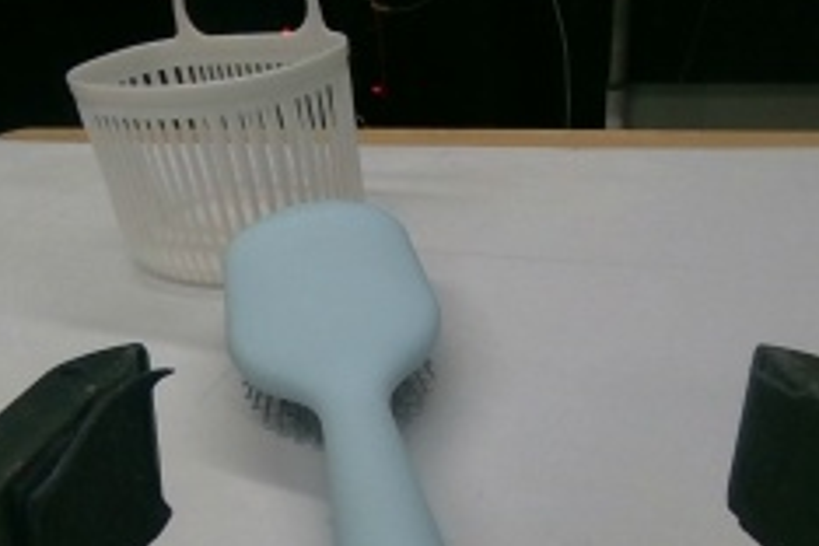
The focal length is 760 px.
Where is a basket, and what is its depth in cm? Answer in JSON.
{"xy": [218, 113], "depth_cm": 30.4}
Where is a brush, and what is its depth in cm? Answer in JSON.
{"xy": [330, 302], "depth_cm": 24.6}
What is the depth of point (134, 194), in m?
0.348
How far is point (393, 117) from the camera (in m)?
1.799
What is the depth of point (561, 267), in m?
0.339
